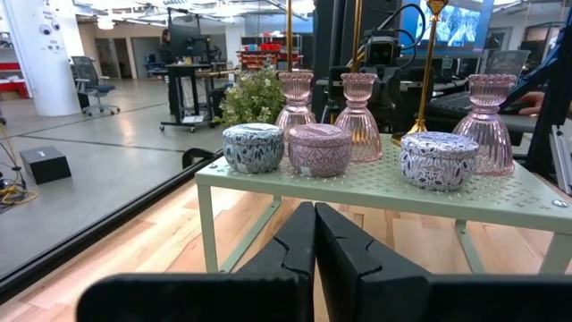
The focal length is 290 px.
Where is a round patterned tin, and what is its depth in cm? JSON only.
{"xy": [253, 147], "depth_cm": 30.3}
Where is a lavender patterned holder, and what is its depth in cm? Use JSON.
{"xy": [320, 141], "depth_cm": 29.0}
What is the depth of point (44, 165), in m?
2.619
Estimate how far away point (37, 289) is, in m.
0.333
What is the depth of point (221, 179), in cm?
31.1
